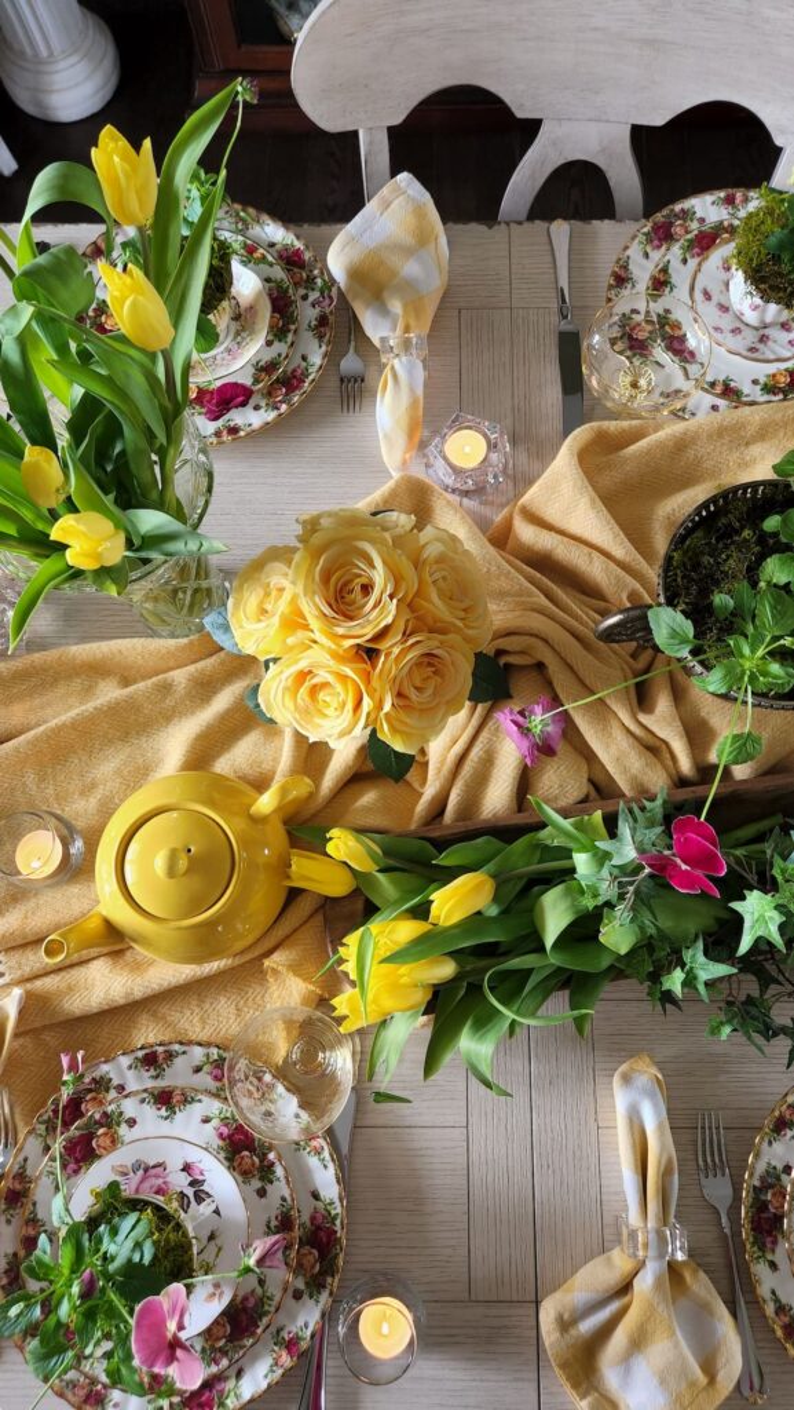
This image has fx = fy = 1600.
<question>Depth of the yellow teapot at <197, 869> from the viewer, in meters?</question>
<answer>approximately 1.19 m</answer>
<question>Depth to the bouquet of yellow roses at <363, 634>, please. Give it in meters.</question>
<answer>approximately 1.04 m</answer>
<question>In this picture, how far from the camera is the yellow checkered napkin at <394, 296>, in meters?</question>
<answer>approximately 1.41 m</answer>
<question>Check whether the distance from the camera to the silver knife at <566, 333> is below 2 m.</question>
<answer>yep</answer>
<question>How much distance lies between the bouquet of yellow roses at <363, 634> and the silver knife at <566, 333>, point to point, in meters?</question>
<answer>approximately 0.52 m</answer>
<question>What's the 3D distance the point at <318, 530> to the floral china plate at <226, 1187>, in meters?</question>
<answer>approximately 0.52 m</answer>
